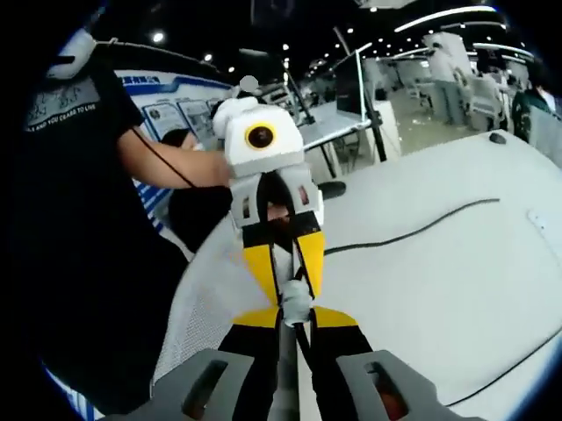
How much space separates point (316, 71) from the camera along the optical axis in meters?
3.65

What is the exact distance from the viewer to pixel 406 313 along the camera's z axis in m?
0.20

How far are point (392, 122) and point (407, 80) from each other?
2952mm

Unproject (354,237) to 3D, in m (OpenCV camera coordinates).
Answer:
(0.135, 0.040, 0.369)

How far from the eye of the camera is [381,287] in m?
0.26

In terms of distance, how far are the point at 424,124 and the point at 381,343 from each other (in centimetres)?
352.6

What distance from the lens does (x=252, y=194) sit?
0.559ft

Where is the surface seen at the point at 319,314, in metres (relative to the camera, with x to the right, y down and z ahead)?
(0.017, 0.054, 0.094)

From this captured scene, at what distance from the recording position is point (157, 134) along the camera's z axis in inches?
56.89

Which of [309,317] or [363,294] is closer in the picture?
[309,317]

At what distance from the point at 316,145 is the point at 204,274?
0.47m

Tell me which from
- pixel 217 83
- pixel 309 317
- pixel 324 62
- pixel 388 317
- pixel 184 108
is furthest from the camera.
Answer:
pixel 324 62

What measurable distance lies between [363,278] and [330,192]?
0.927 feet

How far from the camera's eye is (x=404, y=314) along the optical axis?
0.675 ft

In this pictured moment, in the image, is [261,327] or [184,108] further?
[184,108]

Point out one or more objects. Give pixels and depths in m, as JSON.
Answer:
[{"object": "gland", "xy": [296, 303], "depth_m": 0.107}]

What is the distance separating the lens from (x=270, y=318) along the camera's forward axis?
0.09 metres

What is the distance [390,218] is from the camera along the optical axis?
1.185 ft
